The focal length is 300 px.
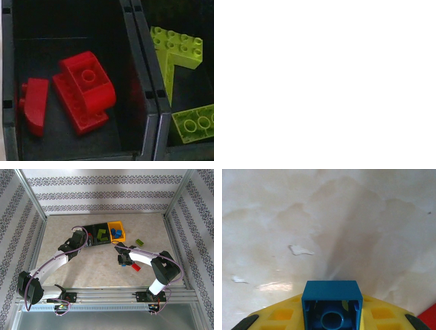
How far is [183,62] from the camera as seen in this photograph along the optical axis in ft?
1.165

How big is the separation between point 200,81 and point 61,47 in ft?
0.540

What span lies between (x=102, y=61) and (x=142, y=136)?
12.0cm

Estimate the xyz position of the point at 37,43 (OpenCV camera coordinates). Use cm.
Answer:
(-7.9, -4.2, 33.8)

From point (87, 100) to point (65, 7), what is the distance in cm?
10.0

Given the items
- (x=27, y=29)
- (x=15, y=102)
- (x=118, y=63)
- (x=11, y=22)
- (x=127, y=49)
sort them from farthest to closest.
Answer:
(x=27, y=29)
(x=118, y=63)
(x=127, y=49)
(x=11, y=22)
(x=15, y=102)

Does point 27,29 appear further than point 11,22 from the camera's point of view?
Yes

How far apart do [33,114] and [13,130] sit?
50 mm

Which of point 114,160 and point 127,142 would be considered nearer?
point 114,160

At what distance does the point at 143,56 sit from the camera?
0.270m

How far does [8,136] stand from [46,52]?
5.59 inches

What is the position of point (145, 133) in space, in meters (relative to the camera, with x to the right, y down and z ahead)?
(0.031, 0.042, 0.245)

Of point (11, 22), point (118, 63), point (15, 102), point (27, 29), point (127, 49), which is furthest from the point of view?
point (27, 29)

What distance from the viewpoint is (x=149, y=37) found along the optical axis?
276 mm

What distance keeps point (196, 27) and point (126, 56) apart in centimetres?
13.3

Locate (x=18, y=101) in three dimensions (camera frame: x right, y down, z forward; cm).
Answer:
(-8.1, 1.9, 26.8)

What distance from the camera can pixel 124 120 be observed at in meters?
0.290

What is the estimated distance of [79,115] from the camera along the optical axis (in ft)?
0.936

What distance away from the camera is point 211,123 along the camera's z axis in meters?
0.313

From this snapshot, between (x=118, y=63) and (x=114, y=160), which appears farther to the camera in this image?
(x=118, y=63)

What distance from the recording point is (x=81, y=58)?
29.2 centimetres

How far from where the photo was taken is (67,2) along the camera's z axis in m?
0.297

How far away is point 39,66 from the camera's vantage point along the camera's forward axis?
324mm
